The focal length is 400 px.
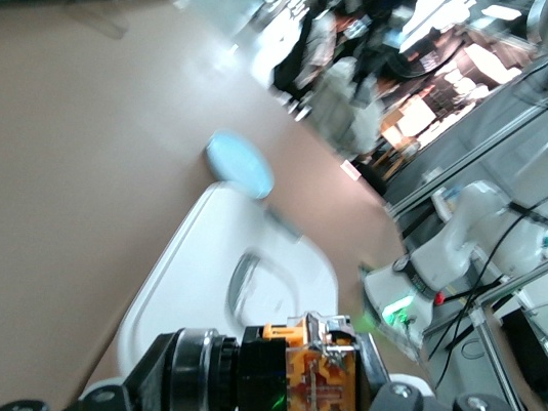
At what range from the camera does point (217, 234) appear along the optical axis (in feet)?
2.264

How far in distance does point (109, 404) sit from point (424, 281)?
0.890 m

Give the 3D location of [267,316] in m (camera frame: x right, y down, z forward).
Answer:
(-0.009, 0.179, 0.646)

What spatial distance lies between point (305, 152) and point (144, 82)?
646 mm

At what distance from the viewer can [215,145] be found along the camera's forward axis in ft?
2.890

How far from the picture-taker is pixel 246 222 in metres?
0.778

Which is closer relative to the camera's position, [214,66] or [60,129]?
[60,129]

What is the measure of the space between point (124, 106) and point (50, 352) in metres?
0.501

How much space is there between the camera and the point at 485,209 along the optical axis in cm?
84.4

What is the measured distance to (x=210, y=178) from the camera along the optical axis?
83.8 cm

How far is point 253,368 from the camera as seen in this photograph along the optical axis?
13.1 cm

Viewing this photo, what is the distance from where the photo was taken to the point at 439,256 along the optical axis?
0.888 metres

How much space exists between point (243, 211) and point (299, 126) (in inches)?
31.79

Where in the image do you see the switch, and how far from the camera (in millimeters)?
(308,380), 132 millimeters

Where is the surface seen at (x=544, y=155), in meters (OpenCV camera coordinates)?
(0.546, -0.101, 0.771)

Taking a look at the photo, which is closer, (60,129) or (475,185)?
(60,129)

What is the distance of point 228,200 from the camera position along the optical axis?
77.9cm

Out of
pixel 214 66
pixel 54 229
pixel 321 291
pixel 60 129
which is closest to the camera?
pixel 54 229
